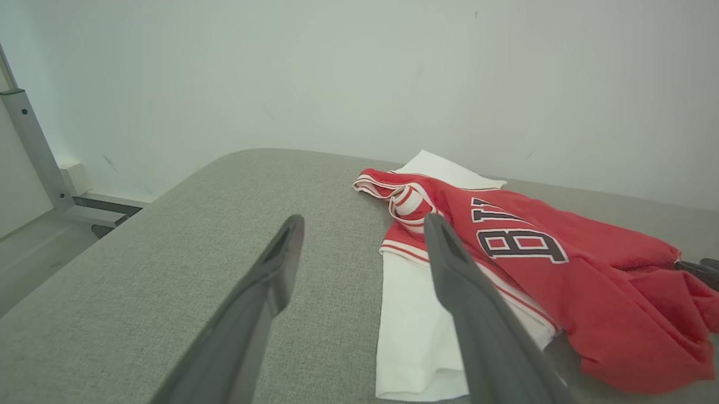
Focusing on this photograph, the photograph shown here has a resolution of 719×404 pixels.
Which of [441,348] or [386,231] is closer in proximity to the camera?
[441,348]

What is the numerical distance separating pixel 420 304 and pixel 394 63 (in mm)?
502

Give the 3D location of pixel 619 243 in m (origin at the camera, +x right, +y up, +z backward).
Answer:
(0.263, -0.041, -0.281)

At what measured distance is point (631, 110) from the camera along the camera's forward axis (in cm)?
56.0

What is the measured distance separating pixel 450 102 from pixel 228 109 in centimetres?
49.1

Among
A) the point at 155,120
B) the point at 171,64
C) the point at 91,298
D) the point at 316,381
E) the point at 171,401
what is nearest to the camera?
the point at 171,401

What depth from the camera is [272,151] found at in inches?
21.09

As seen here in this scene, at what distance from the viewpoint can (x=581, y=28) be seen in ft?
1.689

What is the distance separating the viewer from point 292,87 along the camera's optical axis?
63.0cm

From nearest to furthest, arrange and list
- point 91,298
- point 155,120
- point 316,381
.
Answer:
point 316,381, point 91,298, point 155,120

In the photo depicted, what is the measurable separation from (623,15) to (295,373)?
2.451 feet

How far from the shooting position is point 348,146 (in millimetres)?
670

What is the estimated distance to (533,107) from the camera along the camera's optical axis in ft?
1.913

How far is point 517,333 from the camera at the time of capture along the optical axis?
0.062m

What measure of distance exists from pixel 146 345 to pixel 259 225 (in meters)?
0.146

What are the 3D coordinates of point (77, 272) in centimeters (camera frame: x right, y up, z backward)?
(-26.1, -6.5, -25.5)

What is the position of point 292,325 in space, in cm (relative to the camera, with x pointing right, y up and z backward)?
(-5.0, -9.4, -21.4)

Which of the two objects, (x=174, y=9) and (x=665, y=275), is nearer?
(x=665, y=275)

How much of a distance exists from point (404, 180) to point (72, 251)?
88.9cm

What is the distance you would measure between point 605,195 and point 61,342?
2.256 feet

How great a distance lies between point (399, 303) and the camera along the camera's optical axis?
233mm

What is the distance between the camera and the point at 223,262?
0.263 meters

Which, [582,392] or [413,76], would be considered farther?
[413,76]
